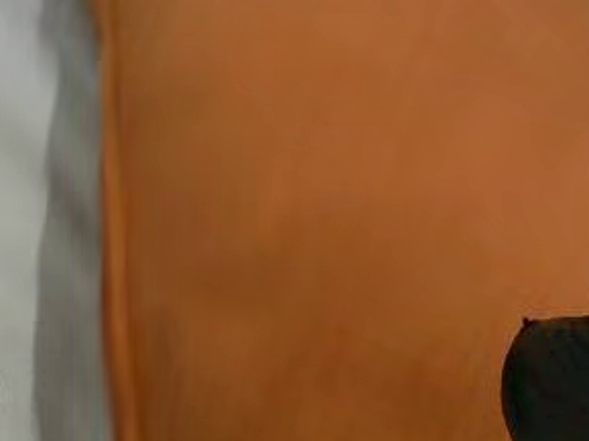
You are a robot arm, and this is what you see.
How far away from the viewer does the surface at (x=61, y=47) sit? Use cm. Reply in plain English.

It's 30.2cm away.

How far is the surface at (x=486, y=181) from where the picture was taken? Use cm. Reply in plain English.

Depth: 20.5cm.

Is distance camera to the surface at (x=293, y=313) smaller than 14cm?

No

